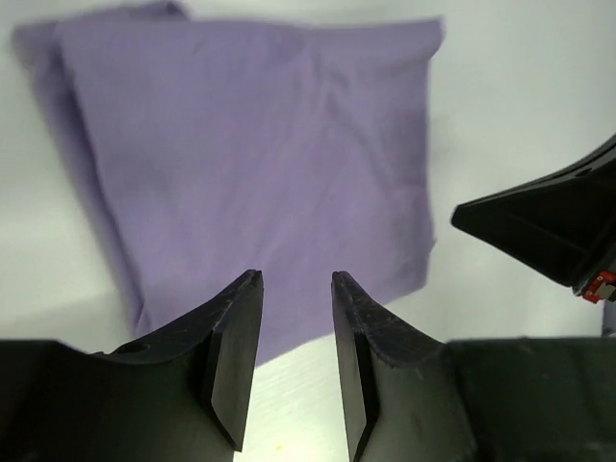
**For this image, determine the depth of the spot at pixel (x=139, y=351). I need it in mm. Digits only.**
70

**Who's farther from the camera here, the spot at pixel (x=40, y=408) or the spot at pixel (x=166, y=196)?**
spot at pixel (x=166, y=196)

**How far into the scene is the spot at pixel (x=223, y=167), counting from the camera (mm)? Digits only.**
239

